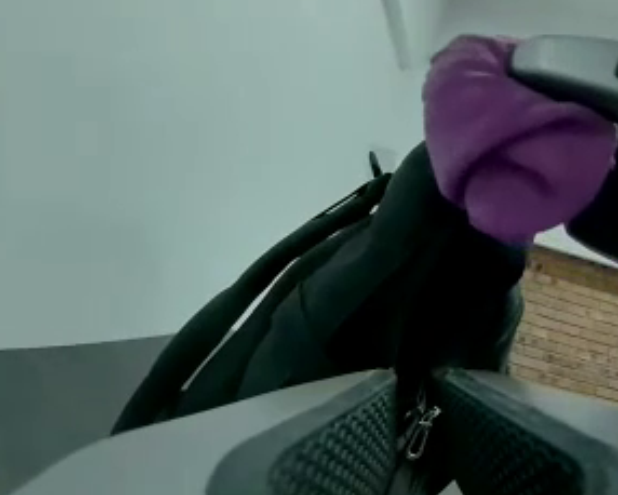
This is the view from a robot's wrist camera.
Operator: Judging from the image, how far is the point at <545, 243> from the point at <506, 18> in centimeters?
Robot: 149.3
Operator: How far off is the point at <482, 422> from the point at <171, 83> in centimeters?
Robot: 72.9
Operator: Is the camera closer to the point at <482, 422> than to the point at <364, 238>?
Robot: yes
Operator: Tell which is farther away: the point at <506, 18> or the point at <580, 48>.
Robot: point at <506, 18>
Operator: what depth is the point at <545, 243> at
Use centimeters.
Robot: 138.6
